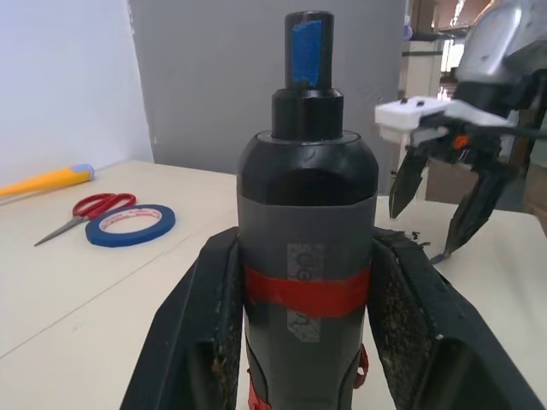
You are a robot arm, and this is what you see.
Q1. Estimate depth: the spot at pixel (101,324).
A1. It's 26.9 centimeters away.

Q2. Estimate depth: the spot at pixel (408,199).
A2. It's 32.6 centimeters away.

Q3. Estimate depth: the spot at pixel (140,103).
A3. It's 75.3 centimeters away.

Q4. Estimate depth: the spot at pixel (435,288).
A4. It's 6.5 centimeters away.

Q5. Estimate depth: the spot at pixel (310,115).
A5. It's 7.2 centimeters away.

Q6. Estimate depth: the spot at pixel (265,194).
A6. It's 7.2 centimeters away.

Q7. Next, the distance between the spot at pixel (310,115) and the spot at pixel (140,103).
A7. I'd say 77.7 centimeters.

